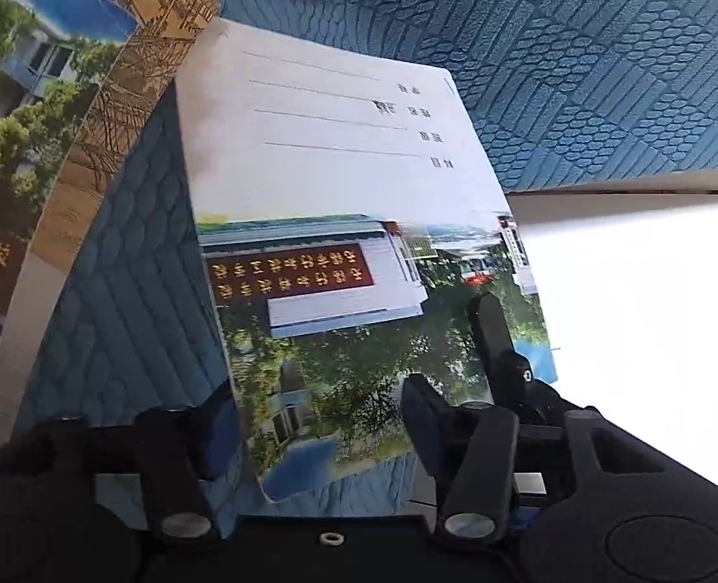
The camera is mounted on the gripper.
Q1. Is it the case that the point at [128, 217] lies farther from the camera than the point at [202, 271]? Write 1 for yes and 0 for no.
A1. 0

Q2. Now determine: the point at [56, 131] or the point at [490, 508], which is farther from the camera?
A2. point at [56, 131]

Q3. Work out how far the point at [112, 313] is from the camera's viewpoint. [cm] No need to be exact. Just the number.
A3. 15

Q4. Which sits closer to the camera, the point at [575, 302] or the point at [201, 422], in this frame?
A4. point at [201, 422]

